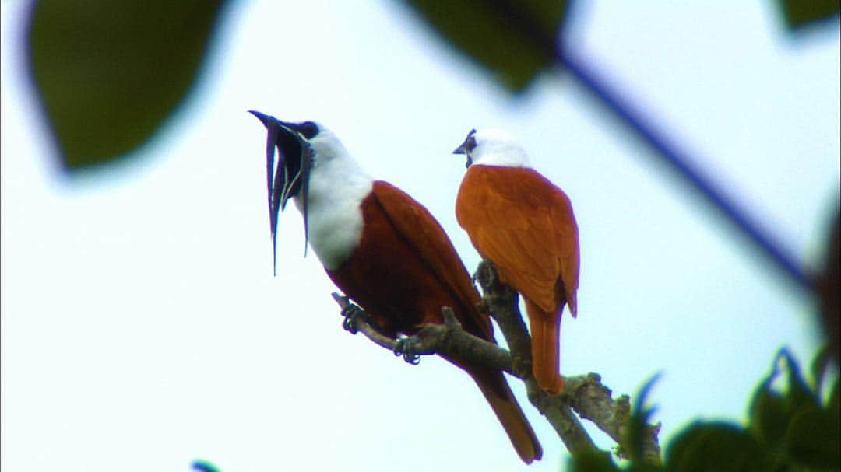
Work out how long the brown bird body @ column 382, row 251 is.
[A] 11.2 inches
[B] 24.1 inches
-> [A] 11.2 inches
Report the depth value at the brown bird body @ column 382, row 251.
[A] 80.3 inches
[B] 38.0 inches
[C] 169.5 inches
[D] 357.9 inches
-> [B] 38.0 inches
